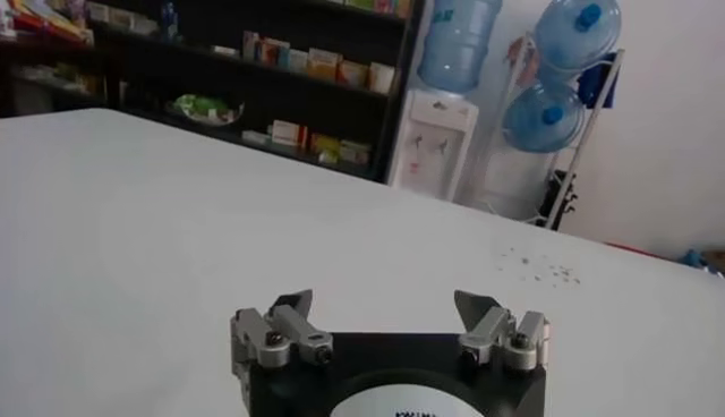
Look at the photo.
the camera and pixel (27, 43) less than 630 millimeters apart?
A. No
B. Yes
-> A.
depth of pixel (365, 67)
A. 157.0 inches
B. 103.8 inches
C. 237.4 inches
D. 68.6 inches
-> D.
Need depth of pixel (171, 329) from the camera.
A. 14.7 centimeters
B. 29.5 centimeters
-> B.
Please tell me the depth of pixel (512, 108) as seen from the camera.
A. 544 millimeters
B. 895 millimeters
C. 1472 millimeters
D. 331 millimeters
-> C.
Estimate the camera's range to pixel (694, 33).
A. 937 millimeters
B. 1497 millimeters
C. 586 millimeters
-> B.
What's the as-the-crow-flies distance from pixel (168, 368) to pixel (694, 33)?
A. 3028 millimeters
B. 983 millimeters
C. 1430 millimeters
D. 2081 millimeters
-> D.
